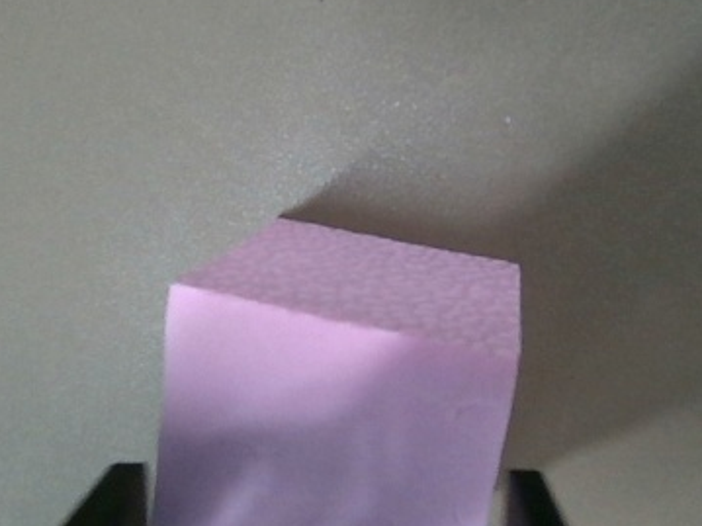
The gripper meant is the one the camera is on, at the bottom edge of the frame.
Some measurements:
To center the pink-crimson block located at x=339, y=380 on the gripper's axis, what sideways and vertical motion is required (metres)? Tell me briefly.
Roughly 0.00 m right and 0.04 m up.

